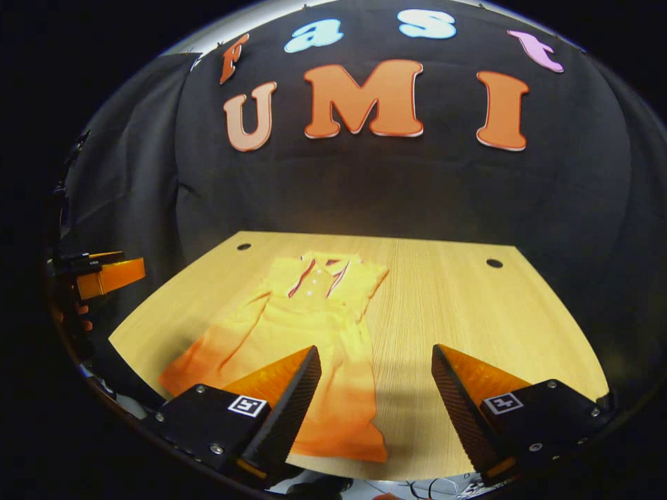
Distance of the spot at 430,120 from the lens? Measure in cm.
About 43.7 cm.

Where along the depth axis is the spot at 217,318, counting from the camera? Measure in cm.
About 42.0 cm.

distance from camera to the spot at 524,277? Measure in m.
About 0.428 m.

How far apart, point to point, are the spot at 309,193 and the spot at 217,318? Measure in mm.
About 477 mm.

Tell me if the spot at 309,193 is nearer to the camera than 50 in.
Yes.

